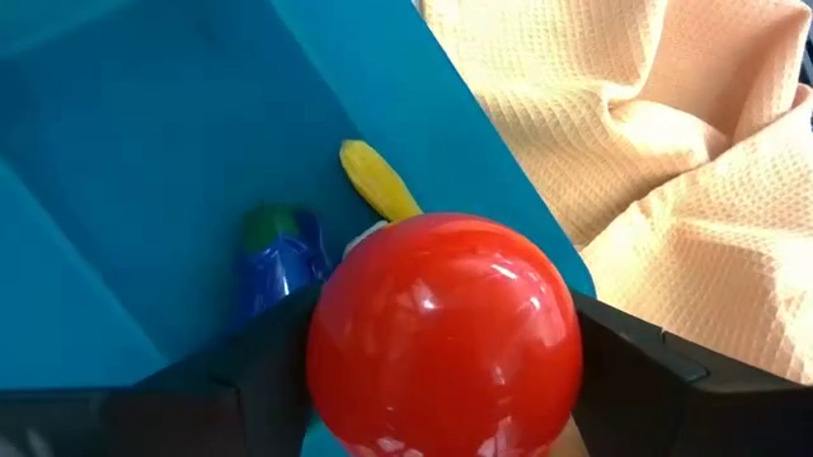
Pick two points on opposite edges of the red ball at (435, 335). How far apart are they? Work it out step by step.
Real size ≈ 5.1 cm
Edges: (309, 335), (579, 335)
Apparent size = 579 - 309 = 270 px
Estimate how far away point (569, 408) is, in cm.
7.5
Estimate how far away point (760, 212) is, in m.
0.184
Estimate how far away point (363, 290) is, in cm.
7.1
